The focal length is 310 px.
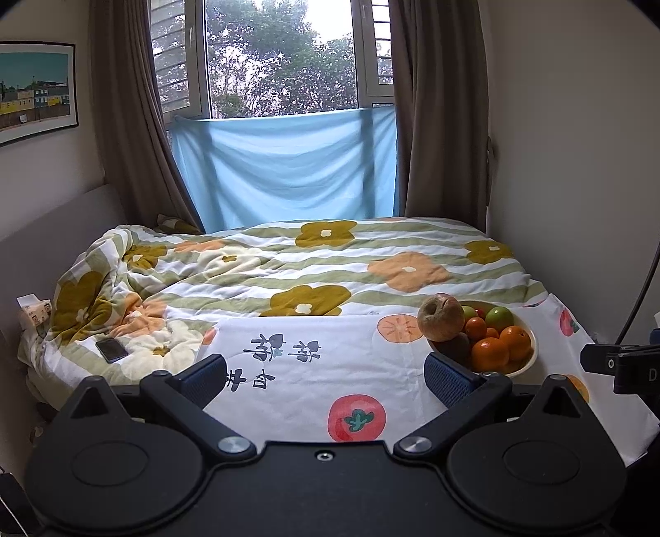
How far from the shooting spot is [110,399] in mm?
72

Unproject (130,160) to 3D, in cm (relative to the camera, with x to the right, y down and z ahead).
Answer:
(-115.3, -74.6, 145.5)

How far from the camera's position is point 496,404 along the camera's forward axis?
0.080m

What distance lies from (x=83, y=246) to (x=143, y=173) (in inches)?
24.67

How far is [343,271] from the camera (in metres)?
1.111

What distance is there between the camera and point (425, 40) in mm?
1122

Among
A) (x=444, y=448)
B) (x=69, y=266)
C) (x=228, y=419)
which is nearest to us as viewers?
(x=444, y=448)

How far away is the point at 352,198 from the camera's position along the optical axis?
1778 millimetres

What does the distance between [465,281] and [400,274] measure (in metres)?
0.238

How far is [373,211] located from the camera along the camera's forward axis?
1.822 m

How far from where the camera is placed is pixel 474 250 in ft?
3.916

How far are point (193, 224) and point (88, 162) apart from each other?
0.802 metres

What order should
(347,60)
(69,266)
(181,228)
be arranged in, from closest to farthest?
(69,266), (347,60), (181,228)

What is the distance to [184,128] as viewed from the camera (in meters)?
1.509

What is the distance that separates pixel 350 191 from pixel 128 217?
1393 mm

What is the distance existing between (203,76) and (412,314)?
1739 millimetres

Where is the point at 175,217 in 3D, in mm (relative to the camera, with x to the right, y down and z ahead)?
(-931, -433, 1730)

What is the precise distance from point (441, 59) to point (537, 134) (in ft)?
2.077

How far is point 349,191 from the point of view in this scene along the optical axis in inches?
69.16

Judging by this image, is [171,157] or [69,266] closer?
[69,266]

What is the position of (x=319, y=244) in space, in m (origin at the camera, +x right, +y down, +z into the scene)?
(-0.023, -0.184, 1.343)

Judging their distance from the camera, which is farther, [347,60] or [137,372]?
[347,60]

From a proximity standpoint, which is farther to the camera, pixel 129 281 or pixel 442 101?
pixel 442 101
